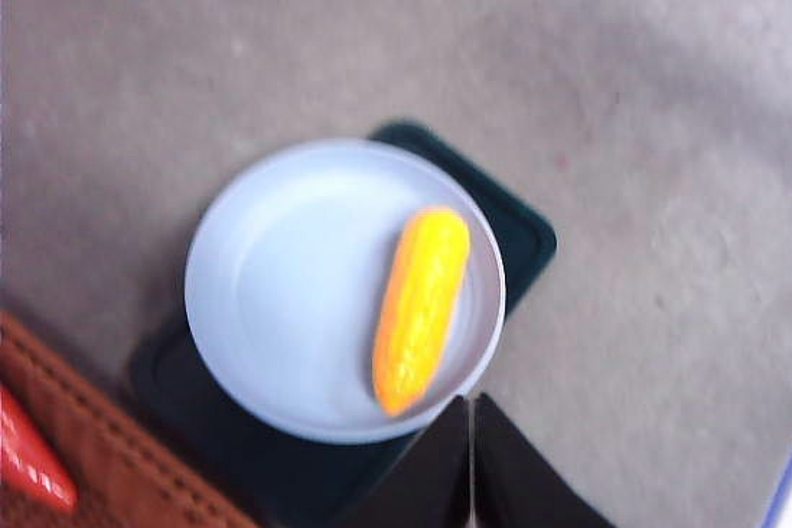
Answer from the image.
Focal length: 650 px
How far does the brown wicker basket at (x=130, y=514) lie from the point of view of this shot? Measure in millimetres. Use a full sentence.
The brown wicker basket at (x=130, y=514) sits 354 mm from the camera.
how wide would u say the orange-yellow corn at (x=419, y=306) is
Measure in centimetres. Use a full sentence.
A grasp on the orange-yellow corn at (x=419, y=306) requires a jaw opening of about 5 cm.
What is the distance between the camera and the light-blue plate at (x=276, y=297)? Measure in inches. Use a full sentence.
Seen from the camera, the light-blue plate at (x=276, y=297) lies at a depth of 17 in.
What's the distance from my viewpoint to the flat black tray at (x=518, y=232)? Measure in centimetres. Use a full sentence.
The estimated depth of the flat black tray at (x=518, y=232) from the camera is 50 cm.
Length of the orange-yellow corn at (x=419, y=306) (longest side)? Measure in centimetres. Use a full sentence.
The actual length of the orange-yellow corn at (x=419, y=306) is close to 15 cm.
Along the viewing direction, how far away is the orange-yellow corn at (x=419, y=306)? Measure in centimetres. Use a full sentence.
The orange-yellow corn at (x=419, y=306) lies at roughly 42 cm from the camera.
